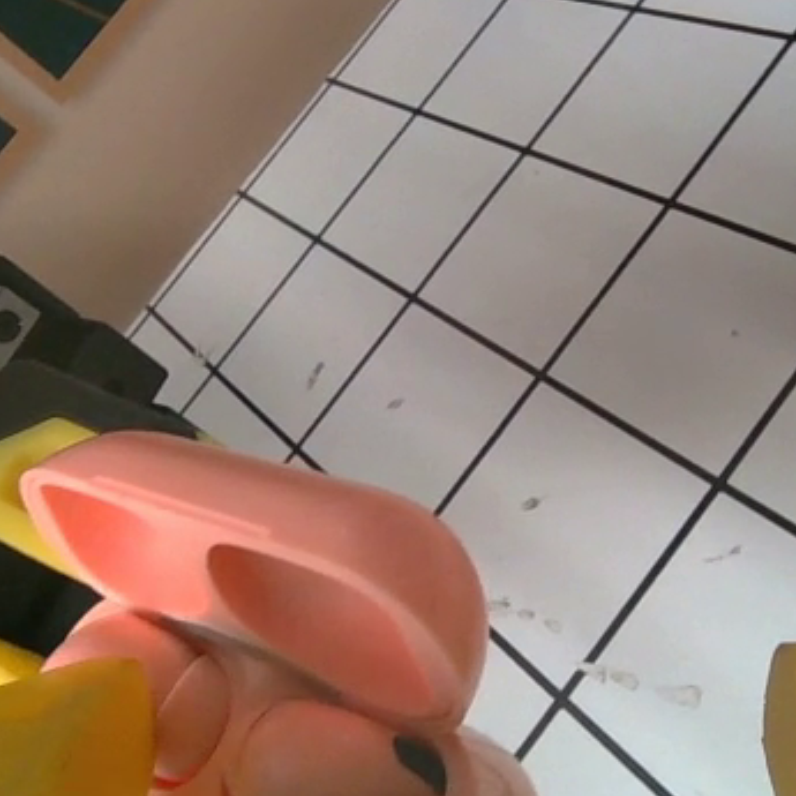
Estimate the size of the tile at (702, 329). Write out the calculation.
Physical size ≈ 9.3 cm
Opposite edges: (635, 423), (763, 245)
Size in pixels = sqrt((763 - 635)^2 + (423 - 245)^2) = 219 px
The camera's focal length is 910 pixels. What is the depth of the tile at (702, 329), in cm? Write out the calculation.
Distance from the camera = focal length * physical size / size in pixels = 910 * 9.3 / 219 = 38.6 cm
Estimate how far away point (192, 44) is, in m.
0.644
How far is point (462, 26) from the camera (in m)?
0.576
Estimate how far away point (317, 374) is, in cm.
49.6
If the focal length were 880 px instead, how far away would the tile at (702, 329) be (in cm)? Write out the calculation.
Distance from the camera = focal length * physical size / size in pixels = 880 * 9.3 / 219 = 37.4 cm
